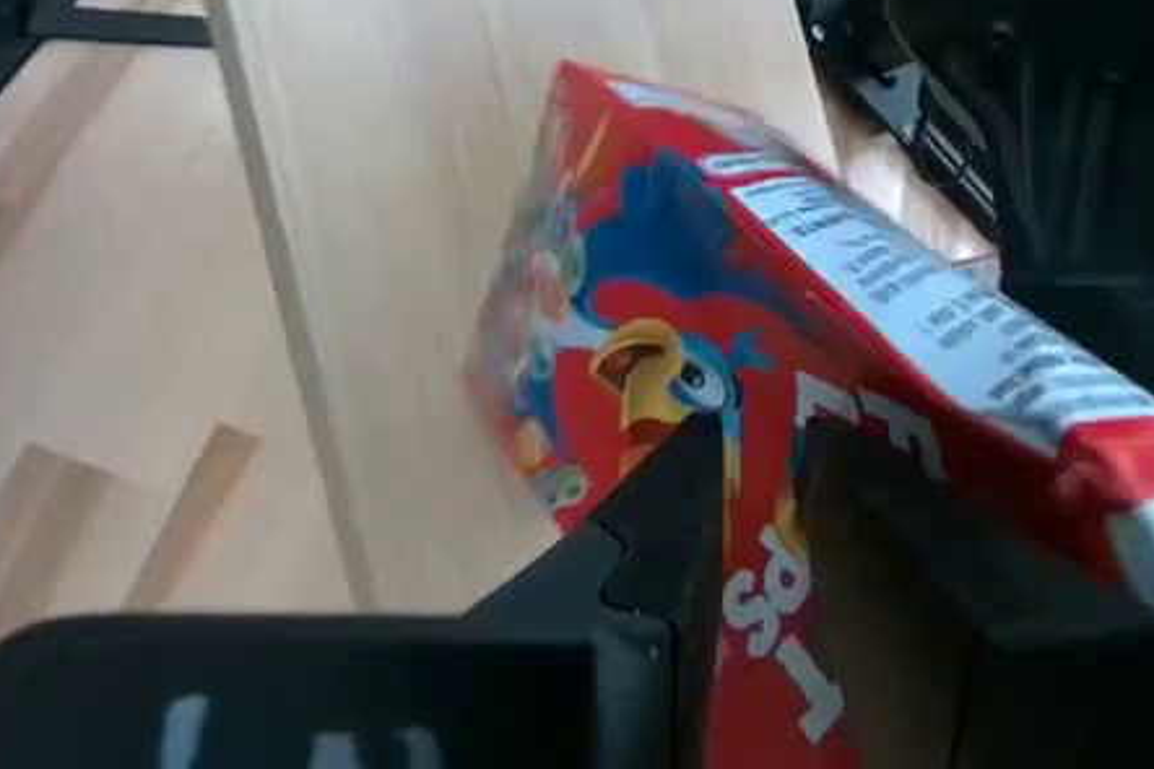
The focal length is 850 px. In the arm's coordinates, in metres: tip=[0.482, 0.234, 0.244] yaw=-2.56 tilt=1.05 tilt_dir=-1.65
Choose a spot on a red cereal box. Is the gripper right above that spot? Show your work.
Red cereal box: at (713, 289)
Where the gripper would land: (163, 566)
Gap right in the image ≈ -0.010 m (measured in the arm's xy plane; from this camera angle, the point appears right of the landing spot)
Gap up in the image ≈ 0.020 m
Image right, in the arm's axes = (cos(yaw), sin(yaw)) = (cos(-2.56), sin(-2.56)) = (-0.836, -0.549)
Image up, in the arm's axes = (-sin(yaw), cos(yaw)) = (0.549, -0.836)
Move = gap right * image right + gap up * image up = -0.010 * (-0.836, -0.549) + 0.020 * (0.549, -0.836) = (0.019, -0.011) m
Goal = tip + move = (0.482, 0.234) + (0.019, -0.011) = (0.501, 0.223) m
Distance to move = sqrt(0.019^2 + (-0.011)^2) = 0.022 m
Lined up (within 0.02 m)? 0.022 >= 0.02, so no
